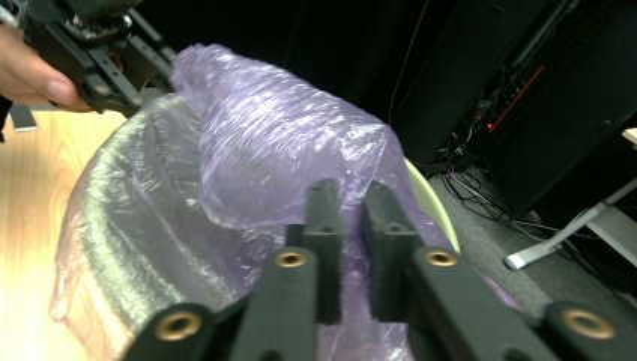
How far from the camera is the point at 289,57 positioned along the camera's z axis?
1.479 m

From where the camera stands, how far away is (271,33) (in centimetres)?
136.9

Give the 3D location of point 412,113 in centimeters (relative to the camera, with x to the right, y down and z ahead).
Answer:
(47.6, -33.7, 164.4)

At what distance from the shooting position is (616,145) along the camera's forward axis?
145.5 centimetres

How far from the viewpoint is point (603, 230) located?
4.965 feet

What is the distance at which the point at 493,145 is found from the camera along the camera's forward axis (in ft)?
6.333

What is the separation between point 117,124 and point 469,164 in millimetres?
2013

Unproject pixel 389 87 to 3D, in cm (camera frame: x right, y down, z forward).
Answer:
(35.9, -46.1, 162.7)

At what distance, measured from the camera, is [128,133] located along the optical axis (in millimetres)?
179

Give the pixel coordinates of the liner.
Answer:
[277, 151]

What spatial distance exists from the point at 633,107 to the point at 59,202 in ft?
5.593

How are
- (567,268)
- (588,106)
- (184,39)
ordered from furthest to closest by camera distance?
1. (567,268)
2. (588,106)
3. (184,39)

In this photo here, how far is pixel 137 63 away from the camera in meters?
0.263

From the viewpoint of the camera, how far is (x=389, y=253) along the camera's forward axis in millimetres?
77

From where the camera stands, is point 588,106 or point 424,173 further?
point 424,173

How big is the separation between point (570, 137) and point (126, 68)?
1.722m

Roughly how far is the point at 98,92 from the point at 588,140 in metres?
1.693

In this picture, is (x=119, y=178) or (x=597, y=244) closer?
(x=119, y=178)
